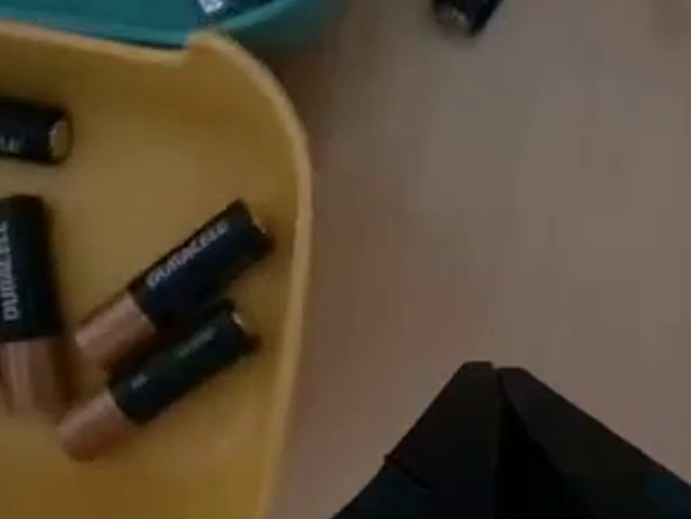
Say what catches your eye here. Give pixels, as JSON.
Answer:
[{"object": "yellow tray", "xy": [239, 470]}]

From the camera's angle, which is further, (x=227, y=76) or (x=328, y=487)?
(x=328, y=487)

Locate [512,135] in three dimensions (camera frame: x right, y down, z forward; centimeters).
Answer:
(4.1, -3.0, 18.4)

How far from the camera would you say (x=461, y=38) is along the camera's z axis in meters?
0.18

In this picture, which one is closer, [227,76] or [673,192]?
[227,76]

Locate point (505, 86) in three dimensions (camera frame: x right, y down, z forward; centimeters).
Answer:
(4.0, -4.2, 18.4)

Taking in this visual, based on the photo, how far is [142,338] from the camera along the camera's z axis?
0.588ft

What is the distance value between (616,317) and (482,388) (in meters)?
0.10

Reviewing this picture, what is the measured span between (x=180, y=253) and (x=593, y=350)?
0.331 feet

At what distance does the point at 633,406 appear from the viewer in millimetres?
183

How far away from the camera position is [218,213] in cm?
17.9

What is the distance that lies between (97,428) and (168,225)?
0.05 meters

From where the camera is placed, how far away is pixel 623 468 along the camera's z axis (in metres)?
0.07

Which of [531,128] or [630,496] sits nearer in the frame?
[630,496]

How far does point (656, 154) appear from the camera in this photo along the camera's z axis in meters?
0.18

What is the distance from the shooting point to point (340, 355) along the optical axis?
0.615 feet

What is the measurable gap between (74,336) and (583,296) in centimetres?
12.1

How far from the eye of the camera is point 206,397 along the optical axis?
0.604 feet
